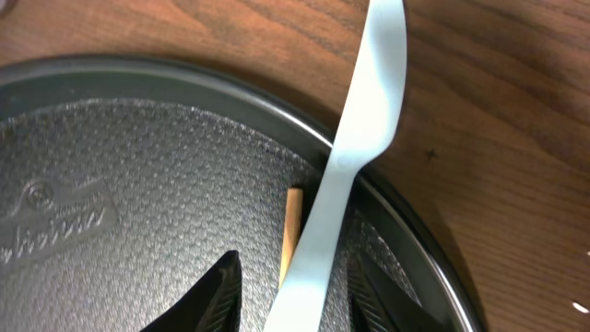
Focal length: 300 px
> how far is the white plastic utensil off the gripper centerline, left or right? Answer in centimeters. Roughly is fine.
right 3 centimetres
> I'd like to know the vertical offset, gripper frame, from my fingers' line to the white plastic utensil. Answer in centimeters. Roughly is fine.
up 3 centimetres
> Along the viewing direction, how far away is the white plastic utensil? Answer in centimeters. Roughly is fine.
12 centimetres
